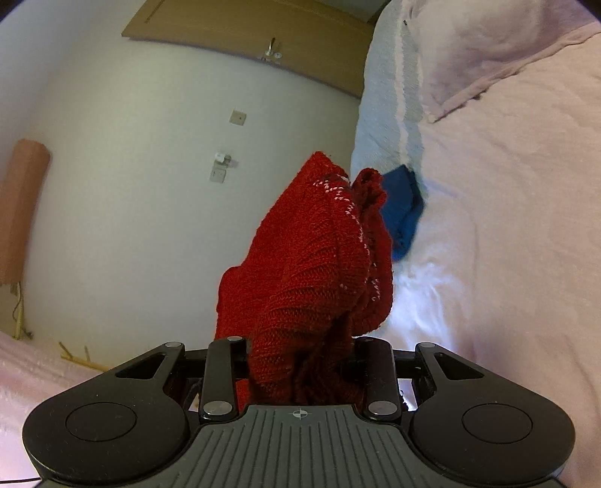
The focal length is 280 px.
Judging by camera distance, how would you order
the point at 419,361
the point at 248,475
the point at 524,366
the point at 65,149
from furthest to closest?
the point at 65,149 → the point at 524,366 → the point at 419,361 → the point at 248,475

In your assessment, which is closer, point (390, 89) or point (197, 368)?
point (197, 368)

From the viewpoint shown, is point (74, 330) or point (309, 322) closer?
point (309, 322)

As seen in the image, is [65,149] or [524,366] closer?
[524,366]

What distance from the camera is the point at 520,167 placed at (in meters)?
0.338

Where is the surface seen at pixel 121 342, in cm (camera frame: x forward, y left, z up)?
(150.6, 112.0, -53.8)

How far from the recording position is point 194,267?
5.283 feet

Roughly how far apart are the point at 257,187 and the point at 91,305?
51.22 inches

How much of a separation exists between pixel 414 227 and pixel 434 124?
9.96 inches

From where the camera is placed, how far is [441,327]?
43.6 cm

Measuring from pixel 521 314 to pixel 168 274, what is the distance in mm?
1666

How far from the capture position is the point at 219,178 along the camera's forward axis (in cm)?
159.3

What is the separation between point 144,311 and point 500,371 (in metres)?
1.747

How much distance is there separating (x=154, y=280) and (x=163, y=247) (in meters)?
0.209

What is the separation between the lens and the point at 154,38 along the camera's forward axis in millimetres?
1274

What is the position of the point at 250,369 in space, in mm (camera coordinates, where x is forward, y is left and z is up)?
(91, 15, -38)

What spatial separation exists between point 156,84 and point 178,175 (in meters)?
0.664

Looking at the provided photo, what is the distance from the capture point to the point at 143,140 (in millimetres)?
1426

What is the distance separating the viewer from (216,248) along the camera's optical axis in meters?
1.637

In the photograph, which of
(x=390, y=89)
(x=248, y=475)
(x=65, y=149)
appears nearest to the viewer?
(x=248, y=475)

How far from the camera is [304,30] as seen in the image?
1.522 meters

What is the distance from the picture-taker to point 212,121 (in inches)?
60.43

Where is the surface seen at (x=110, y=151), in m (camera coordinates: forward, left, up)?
(1.368, 1.141, 0.659)
